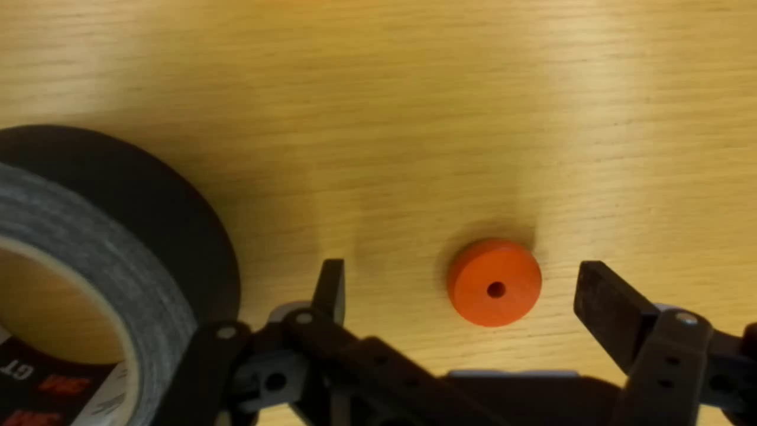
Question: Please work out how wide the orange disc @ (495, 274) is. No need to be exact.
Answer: 4 centimetres

